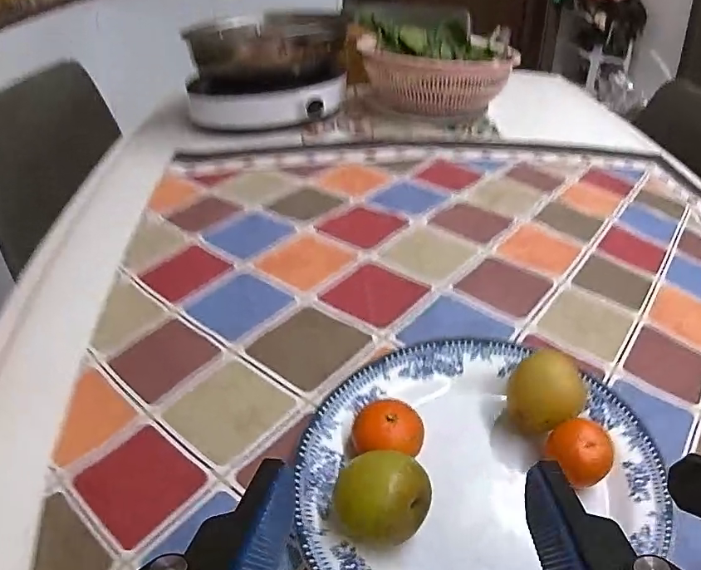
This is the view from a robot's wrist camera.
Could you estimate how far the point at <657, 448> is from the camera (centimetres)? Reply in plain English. The camera sees the point at <657, 448> at a depth of 25.4 centimetres.
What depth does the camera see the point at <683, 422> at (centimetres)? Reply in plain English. The z-distance from the camera to the point at <683, 422> is 28.7 centimetres.
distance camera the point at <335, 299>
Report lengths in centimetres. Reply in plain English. The point at <335, 299> lies at roughly 39.7 centimetres from the camera.
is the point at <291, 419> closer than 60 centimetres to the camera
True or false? true
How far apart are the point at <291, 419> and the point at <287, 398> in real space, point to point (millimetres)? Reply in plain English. The direct distance between the point at <291, 419> and the point at <287, 398> works out to 17 millimetres.
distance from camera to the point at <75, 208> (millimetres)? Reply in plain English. The point at <75, 208> has a depth from the camera of 548 millimetres.
